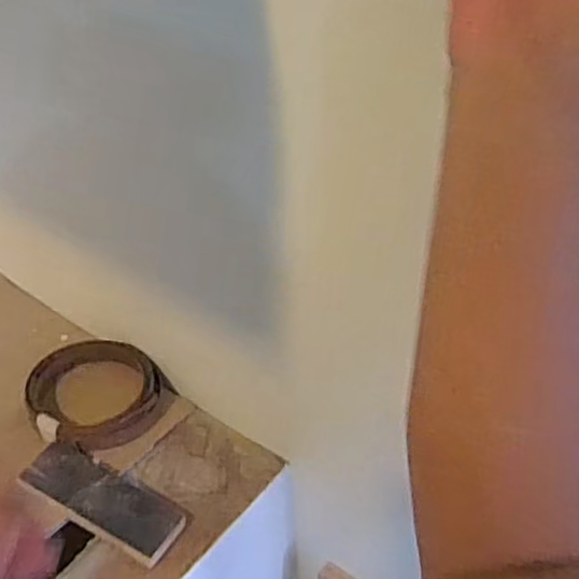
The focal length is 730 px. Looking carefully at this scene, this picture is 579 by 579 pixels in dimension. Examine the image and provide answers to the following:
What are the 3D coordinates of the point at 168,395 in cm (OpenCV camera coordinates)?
(-14.1, 12.4, 84.7)

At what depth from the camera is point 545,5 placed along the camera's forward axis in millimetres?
235

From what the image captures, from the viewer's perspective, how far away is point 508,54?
24.9 centimetres

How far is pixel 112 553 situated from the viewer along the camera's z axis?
2.325ft

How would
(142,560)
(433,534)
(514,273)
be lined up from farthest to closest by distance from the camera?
(142,560) > (433,534) > (514,273)

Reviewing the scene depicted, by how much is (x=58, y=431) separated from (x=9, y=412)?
0.062m

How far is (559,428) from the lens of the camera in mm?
320

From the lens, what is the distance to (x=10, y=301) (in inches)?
38.68

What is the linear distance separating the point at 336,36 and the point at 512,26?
0.714 ft

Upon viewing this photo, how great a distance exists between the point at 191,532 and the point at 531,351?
1.704ft

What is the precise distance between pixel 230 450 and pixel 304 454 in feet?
0.368

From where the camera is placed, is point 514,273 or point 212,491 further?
point 212,491

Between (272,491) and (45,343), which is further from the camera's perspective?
(45,343)

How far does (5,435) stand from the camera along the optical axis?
30.58 inches

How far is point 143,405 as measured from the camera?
825 mm

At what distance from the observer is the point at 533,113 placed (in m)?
0.255

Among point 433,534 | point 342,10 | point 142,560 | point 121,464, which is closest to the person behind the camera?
point 433,534

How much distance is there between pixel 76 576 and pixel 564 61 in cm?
64.9

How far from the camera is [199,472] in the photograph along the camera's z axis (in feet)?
2.575

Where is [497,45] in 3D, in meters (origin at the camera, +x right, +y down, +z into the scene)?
(0.071, -0.084, 0.250)

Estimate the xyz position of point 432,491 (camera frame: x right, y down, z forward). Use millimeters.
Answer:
(69, 97, 347)

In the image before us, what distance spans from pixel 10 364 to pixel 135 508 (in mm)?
271

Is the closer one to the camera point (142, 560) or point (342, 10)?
point (342, 10)
